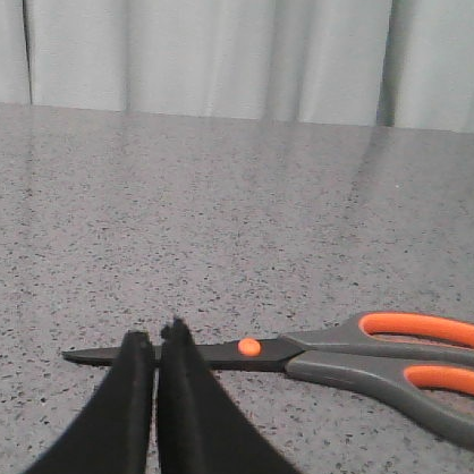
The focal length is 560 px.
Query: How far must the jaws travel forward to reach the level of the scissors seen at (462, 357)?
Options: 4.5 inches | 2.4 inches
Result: 4.5 inches
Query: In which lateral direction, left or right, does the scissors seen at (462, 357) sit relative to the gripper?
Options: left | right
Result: right
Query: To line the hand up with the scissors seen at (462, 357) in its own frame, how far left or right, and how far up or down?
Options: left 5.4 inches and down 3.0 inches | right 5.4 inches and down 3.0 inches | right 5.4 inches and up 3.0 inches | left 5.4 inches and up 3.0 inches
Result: right 5.4 inches and down 3.0 inches
